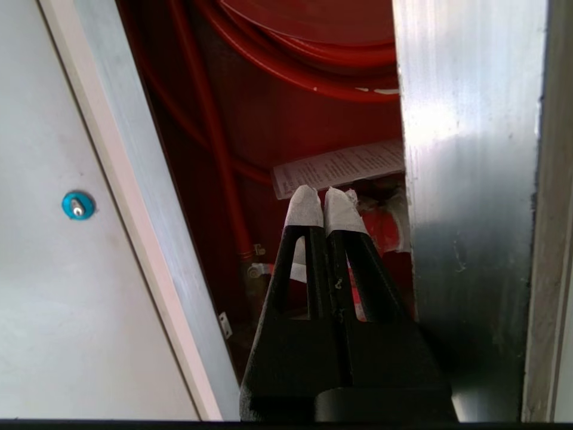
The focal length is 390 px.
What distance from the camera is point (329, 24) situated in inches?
15.48

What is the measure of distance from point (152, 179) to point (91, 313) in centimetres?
38.3

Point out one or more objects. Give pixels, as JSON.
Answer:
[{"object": "thin white inspection card", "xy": [338, 167]}]

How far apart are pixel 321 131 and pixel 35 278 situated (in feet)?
1.748

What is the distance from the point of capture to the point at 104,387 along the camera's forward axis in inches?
29.53

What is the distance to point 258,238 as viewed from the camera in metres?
0.621

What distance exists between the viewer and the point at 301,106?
1.872 ft

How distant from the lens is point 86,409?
2.526 feet

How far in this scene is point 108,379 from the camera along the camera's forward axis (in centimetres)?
74.5

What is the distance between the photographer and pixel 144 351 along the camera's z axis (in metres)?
0.736

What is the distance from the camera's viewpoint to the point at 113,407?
2.552 feet

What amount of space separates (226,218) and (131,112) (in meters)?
0.219

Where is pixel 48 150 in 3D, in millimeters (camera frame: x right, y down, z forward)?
(-360, -98, 592)

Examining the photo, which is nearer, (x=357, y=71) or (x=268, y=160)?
(x=357, y=71)

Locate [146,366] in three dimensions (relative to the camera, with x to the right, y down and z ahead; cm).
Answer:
(-26.9, 29.2, 75.0)

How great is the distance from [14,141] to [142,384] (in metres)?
0.489

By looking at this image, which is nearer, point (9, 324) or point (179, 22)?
point (179, 22)
